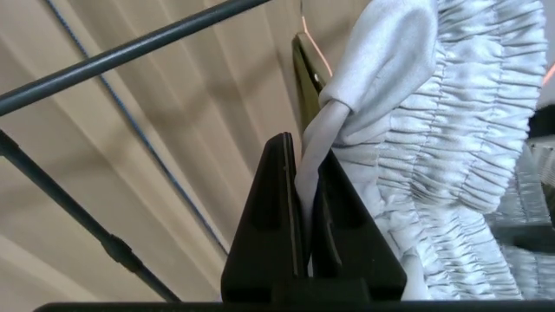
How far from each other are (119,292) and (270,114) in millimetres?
799

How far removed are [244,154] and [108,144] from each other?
0.364m

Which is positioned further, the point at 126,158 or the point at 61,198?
the point at 126,158

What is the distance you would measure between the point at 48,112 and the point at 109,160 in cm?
18.2

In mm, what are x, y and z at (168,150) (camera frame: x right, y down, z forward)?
(-273, -14, 739)

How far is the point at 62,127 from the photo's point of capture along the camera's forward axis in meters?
0.666

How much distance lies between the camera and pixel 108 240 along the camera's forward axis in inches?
20.06

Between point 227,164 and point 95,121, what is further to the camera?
point 227,164

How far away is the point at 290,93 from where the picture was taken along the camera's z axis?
2.653 feet

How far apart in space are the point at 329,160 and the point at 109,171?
32.30 inches

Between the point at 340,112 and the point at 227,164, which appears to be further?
the point at 227,164

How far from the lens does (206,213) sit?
903 mm

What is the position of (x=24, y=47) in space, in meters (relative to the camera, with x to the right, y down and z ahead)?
(-0.494, -0.215, 0.563)

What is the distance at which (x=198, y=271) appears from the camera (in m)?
1.144

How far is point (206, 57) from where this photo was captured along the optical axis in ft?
2.281

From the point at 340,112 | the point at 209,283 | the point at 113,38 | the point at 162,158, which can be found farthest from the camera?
the point at 209,283

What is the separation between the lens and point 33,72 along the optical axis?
60.2 centimetres

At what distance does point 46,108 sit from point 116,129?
0.146 meters

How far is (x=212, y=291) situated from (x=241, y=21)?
108.3 cm

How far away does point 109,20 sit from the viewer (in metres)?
0.588

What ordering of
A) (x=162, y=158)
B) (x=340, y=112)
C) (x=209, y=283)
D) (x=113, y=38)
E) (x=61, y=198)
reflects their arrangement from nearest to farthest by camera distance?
(x=340, y=112) → (x=61, y=198) → (x=113, y=38) → (x=162, y=158) → (x=209, y=283)

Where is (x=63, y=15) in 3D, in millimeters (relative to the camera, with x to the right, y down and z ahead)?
(-388, -260, 524)

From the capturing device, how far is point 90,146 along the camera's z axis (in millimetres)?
726
